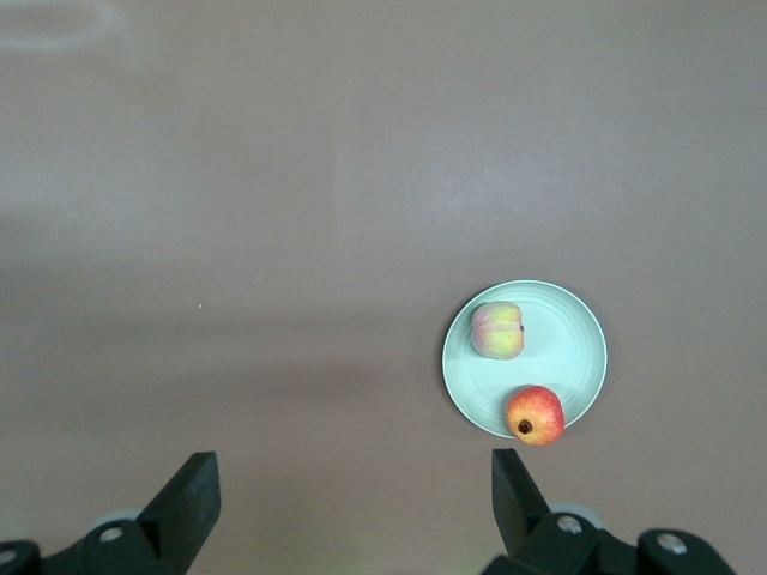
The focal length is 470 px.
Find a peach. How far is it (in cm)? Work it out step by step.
Pixel: (496, 331)
Opposite edges: (498, 302), (498, 358)
Apparent size = 358 − 302 = 56 px
Actual size ≈ 7.2 cm
Distance = focal length × actual size / apparent size = 470 × 7.2 / 56 = 60.4 cm
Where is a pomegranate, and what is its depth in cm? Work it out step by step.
Pixel: (533, 416)
Opposite edges: (529, 387), (540, 445)
Apparent size = √((540 − 529)² + (445 − 387)²) = 59 px
Actual size ≈ 7.7 cm
Distance = focal length × actual size / apparent size = 470 × 7.7 / 59 = 61.3 cm
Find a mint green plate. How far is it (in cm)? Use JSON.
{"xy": [562, 330], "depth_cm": 64.4}
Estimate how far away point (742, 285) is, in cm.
62.6
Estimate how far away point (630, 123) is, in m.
0.61
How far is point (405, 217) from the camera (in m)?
0.65
